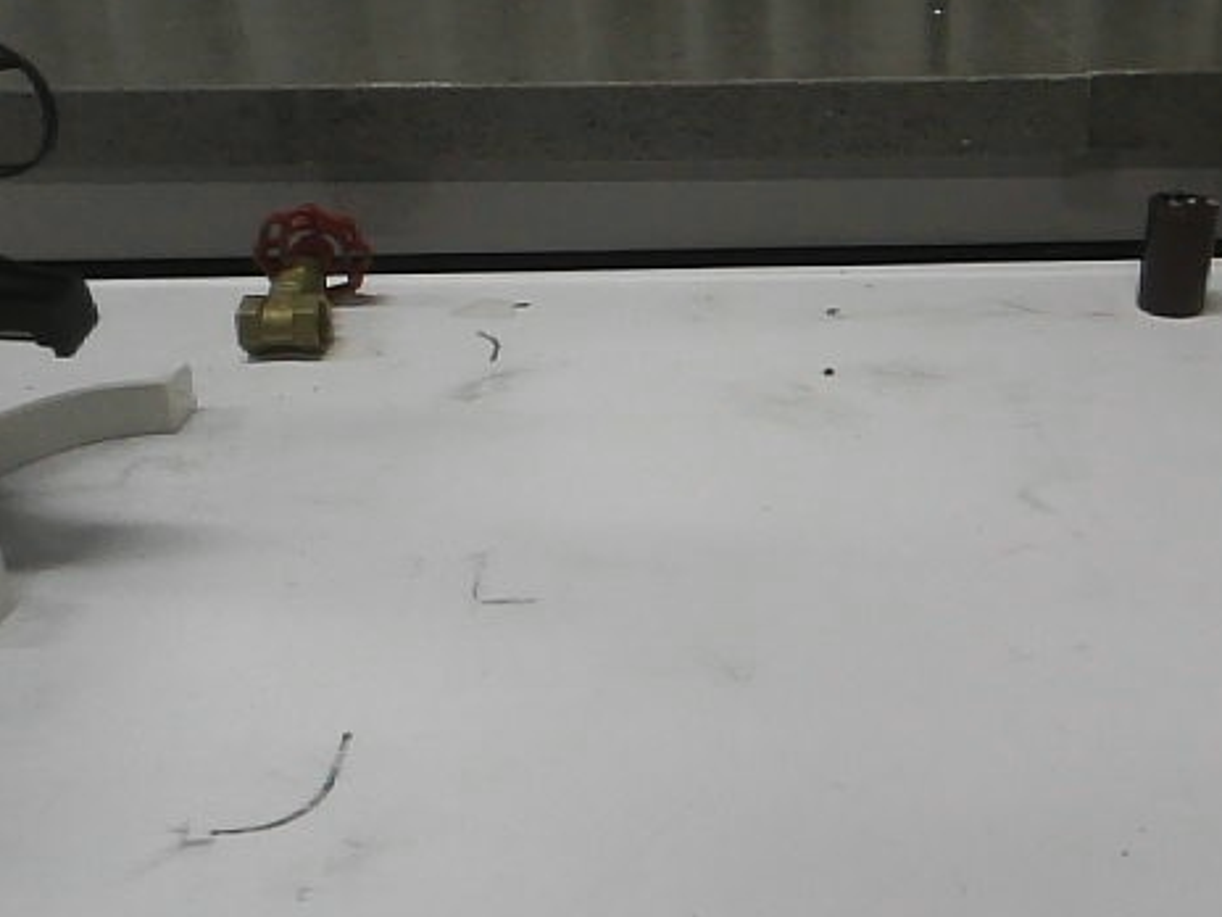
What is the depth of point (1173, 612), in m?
0.39
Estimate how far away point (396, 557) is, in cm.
42.7
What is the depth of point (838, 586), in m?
0.41
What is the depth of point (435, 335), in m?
0.59
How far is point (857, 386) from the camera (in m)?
0.54
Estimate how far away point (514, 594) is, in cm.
40.6
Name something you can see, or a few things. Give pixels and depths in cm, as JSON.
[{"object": "brass valve red handwheel", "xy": [312, 256], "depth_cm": 59.8}, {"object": "dark brown pipe coupling", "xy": [1181, 227], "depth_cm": 57.4}, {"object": "grey stone counter slab", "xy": [899, 46], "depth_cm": 124.2}]
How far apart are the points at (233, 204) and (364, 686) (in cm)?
36.8
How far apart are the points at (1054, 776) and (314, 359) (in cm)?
36.8
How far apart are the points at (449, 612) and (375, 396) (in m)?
0.16
